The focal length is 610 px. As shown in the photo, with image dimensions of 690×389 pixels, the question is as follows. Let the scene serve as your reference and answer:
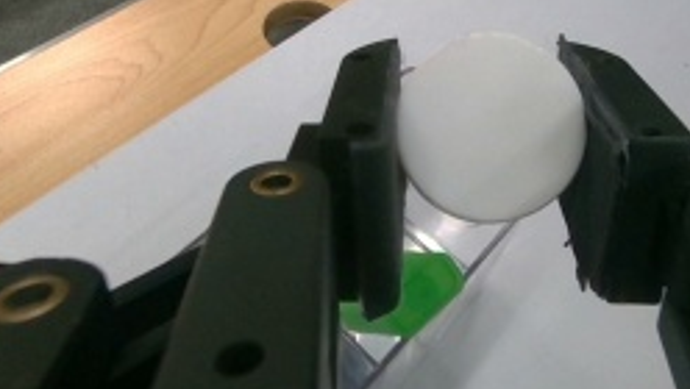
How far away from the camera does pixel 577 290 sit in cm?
27.2

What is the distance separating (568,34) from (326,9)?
15.6 cm

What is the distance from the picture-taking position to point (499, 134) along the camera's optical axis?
0.10m

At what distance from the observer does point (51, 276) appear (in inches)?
2.73

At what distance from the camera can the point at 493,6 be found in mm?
367

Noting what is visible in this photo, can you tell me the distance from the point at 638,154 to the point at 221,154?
252 millimetres

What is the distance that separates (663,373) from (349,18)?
9.97 inches

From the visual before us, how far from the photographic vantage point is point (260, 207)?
0.08 metres

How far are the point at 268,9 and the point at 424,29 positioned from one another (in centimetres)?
10.1

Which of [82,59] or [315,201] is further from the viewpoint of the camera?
[82,59]

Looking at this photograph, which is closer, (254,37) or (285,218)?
(285,218)

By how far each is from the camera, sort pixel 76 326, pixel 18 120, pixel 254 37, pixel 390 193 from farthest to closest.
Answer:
pixel 254 37, pixel 18 120, pixel 390 193, pixel 76 326

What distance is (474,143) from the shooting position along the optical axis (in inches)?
3.79

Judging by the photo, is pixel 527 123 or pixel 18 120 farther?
pixel 18 120

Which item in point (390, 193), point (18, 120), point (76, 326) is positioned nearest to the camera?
point (76, 326)

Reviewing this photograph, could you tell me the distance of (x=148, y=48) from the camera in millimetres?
368

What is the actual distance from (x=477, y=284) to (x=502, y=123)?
0.19 metres

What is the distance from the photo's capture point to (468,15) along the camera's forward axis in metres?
0.36

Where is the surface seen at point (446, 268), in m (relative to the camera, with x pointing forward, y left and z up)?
(0.149, -0.025, -0.018)

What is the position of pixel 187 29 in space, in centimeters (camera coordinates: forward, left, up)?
(37.6, 9.3, 10.1)

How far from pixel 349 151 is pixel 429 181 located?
0.063 ft

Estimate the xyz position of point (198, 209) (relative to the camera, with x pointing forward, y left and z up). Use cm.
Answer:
(29.3, 6.6, -0.6)

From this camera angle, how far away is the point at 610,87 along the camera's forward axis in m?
0.09
